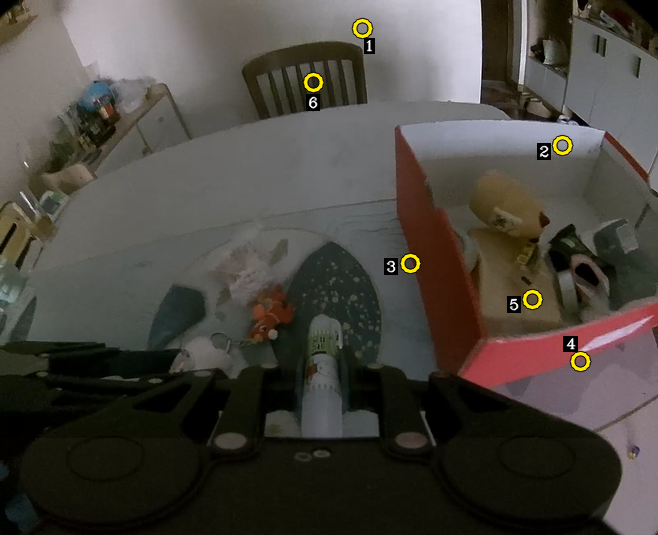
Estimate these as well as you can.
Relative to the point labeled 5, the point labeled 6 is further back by 79.2 centimetres.
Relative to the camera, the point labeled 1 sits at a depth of 82.5 centimetres.
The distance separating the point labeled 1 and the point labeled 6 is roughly 29.8 centimetres.
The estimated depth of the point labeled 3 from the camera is 29.1 centimetres.
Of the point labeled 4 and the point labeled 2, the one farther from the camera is the point labeled 2.
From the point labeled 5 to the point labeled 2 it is 19.5 centimetres.
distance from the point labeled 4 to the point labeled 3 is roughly 19.5 centimetres
